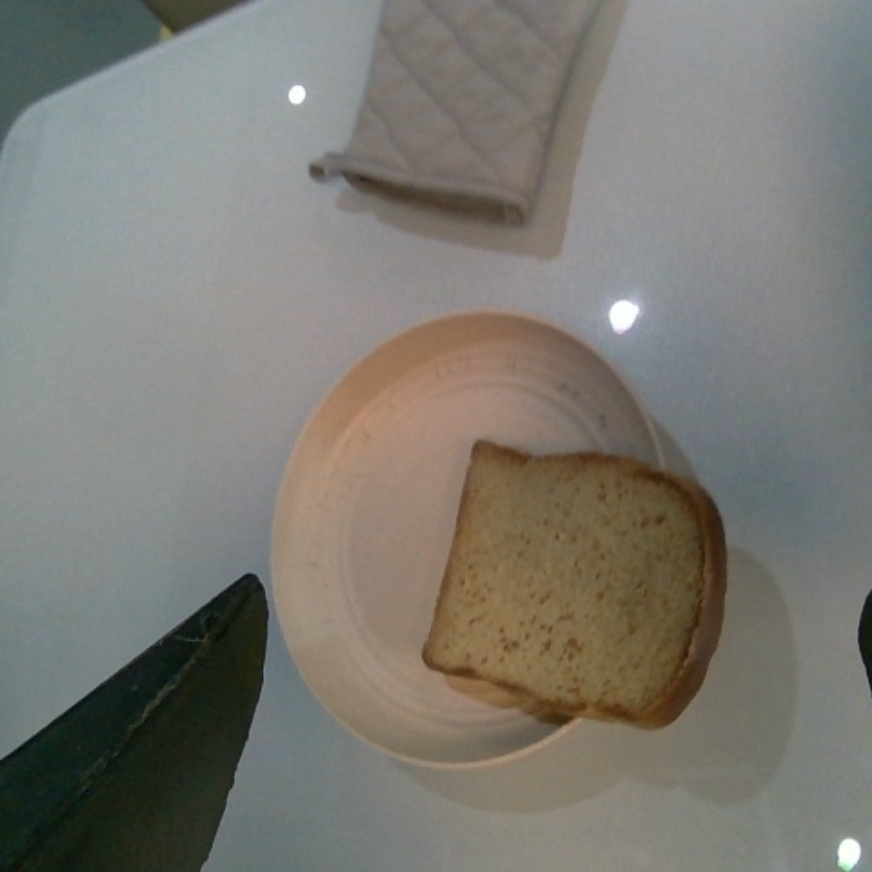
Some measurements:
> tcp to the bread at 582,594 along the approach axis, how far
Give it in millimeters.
Roughly 154 millimeters
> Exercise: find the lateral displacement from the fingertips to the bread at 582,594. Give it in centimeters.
Right: 2.4 centimeters
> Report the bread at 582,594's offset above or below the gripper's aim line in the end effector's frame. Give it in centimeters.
Down: 13.6 centimeters
